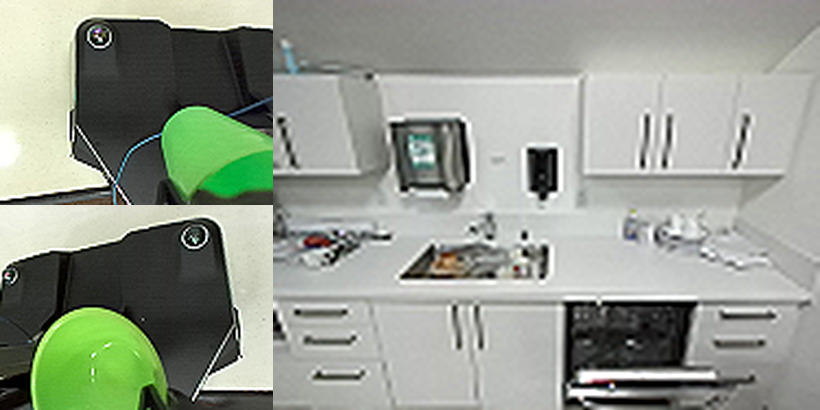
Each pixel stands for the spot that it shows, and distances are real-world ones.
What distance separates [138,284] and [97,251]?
7.86 inches

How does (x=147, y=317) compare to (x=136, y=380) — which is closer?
(x=136, y=380)

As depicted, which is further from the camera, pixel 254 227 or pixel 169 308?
pixel 254 227

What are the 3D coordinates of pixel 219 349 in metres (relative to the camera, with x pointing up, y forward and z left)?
(-0.079, 0.373, -0.153)

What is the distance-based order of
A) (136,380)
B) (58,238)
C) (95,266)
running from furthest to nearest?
(58,238) → (95,266) → (136,380)

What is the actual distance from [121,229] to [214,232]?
18.48 inches

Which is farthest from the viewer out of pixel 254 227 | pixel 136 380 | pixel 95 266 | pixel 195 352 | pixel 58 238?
pixel 58 238

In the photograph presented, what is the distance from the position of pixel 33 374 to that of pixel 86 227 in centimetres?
80.7

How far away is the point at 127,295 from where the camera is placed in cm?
44.8

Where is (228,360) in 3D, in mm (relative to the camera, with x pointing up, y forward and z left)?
(-115, 433, -197)

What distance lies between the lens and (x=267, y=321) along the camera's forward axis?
62.7 cm

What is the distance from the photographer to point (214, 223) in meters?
0.426

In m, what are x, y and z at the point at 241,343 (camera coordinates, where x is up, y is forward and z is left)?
(-0.114, 0.640, -0.331)

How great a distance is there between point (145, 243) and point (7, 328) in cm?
46.1

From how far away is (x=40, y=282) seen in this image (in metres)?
0.557

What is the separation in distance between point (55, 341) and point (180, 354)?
27.6 cm

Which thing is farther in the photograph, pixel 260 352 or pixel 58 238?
pixel 58 238

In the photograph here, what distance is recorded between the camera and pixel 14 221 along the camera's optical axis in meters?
0.998

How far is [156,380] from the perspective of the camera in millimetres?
158

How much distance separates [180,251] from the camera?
43.3 cm

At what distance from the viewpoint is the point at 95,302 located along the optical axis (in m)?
0.516

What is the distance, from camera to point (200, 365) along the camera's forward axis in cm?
37.7

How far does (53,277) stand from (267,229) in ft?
2.219
